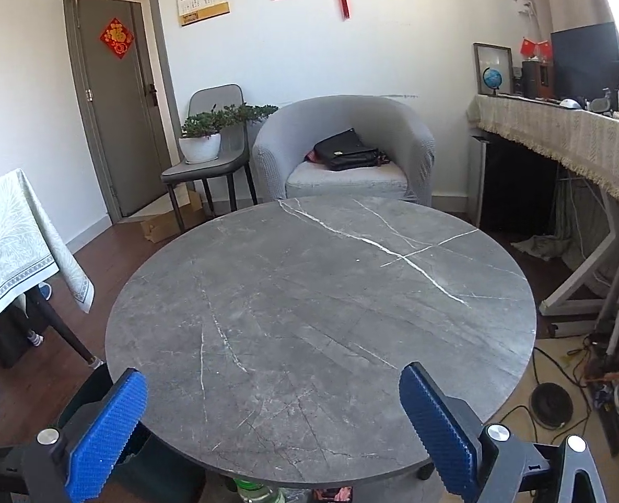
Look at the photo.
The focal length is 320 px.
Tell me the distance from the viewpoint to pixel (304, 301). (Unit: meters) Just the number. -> 0.307
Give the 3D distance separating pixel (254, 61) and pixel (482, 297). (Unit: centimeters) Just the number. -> 175.8
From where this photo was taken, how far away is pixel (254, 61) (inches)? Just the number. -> 61.4
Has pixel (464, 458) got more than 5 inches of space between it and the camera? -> no
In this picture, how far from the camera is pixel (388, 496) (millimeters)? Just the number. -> 414
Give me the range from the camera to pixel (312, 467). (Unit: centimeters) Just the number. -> 15.8
